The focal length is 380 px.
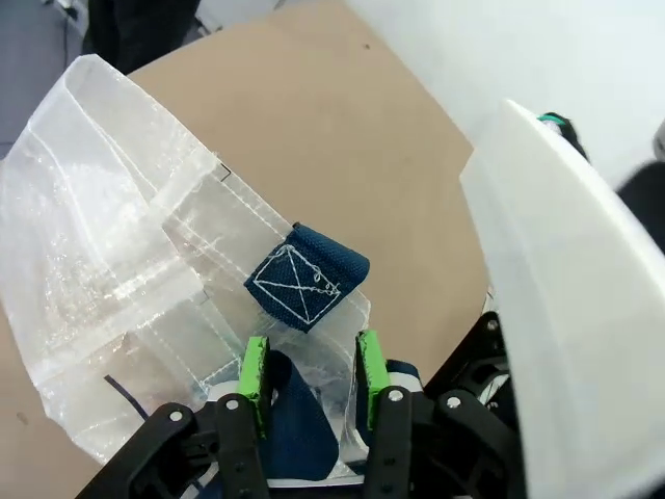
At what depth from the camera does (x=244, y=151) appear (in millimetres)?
425

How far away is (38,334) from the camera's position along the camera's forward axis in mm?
223

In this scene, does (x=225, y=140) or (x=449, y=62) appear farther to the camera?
(x=449, y=62)

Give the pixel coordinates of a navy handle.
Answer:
(309,280)

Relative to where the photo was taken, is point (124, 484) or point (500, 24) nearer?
point (124, 484)

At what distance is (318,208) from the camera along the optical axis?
461 millimetres

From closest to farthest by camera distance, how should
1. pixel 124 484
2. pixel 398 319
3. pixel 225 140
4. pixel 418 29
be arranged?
1. pixel 124 484
2. pixel 225 140
3. pixel 398 319
4. pixel 418 29

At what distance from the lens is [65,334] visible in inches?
8.74

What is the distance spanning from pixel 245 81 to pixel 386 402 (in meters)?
0.465

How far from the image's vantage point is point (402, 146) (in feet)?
1.969

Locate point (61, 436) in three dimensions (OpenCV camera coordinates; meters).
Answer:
(-0.230, 0.154, 0.235)

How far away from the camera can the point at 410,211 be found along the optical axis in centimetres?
56.1

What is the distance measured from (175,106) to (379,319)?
35.8 cm

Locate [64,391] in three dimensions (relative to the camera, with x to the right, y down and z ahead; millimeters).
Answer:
(-206, 105, 226)

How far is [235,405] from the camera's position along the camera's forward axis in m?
0.100

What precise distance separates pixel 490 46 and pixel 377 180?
0.492 m

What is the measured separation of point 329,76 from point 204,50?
207mm

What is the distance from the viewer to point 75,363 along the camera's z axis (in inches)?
8.87
